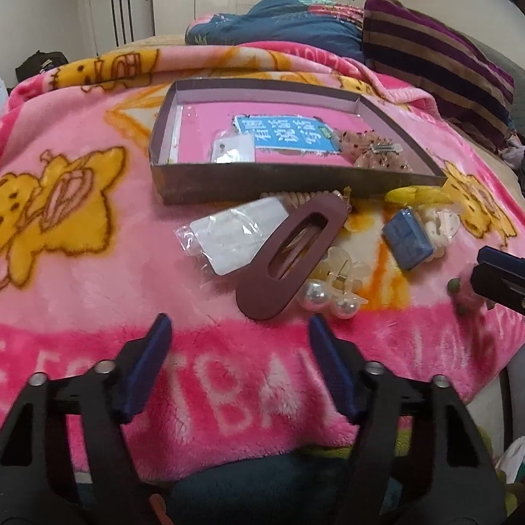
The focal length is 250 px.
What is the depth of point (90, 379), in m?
0.07
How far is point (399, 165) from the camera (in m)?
0.21
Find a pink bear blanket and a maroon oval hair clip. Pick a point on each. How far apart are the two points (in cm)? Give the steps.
Pink bear blanket: at (51, 257), depth ≈ 15.3 cm
Maroon oval hair clip: at (276, 272), depth ≈ 14.2 cm
Offset in the image plane ≈ 16.7 cm
Depth offset = 15.3 − 14.2 = 1.1 cm
Straight-line distance = √(offset in the image plane² + depth offset²) = √(16.7² + 1.1²) = 16.7 cm
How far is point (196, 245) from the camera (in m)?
0.15
